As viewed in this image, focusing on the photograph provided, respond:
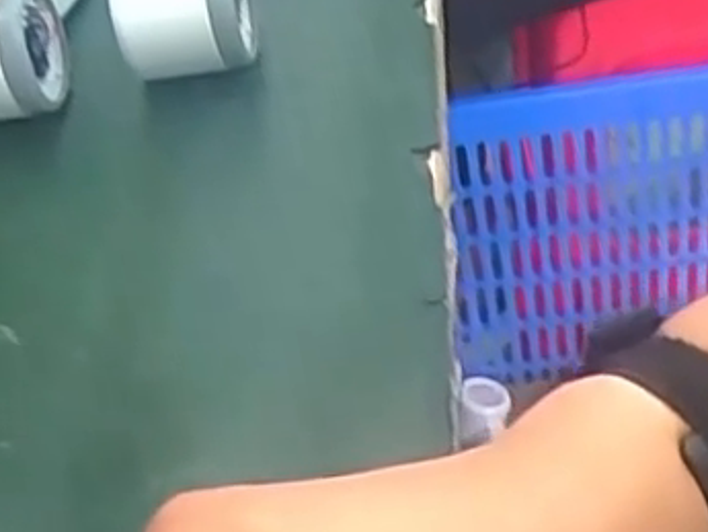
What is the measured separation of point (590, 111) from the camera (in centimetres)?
107.5

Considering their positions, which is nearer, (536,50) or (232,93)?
(232,93)

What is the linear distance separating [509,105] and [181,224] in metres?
0.620

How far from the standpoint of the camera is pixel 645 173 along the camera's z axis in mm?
1128

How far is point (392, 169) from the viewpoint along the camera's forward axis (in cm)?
51.4

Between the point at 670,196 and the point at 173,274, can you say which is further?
the point at 670,196

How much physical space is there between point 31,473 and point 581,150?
30.65 inches

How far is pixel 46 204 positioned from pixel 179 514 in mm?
262

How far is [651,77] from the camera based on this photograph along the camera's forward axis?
105.8 centimetres

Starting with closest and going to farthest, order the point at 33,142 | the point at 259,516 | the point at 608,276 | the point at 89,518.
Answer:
the point at 259,516, the point at 89,518, the point at 33,142, the point at 608,276

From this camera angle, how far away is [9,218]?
513 millimetres

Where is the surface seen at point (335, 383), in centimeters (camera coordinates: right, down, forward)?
(-0.6, 4.0, 43.2)

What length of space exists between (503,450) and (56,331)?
21.6 centimetres

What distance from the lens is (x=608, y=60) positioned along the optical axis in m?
1.103

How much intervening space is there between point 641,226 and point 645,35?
0.183 m

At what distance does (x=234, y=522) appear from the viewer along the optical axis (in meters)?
0.269

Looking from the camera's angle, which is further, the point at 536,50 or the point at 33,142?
the point at 536,50

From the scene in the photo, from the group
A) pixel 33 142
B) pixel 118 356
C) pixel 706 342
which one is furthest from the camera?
pixel 33 142

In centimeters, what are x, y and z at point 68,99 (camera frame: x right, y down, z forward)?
(-12.8, -7.5, 56.7)

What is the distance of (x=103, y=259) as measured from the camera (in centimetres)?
47.9

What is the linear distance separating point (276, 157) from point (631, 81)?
60.6 cm

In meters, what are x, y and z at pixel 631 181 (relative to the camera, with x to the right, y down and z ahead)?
(0.255, -0.077, 1.133)

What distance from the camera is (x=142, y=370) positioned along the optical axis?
0.441 meters
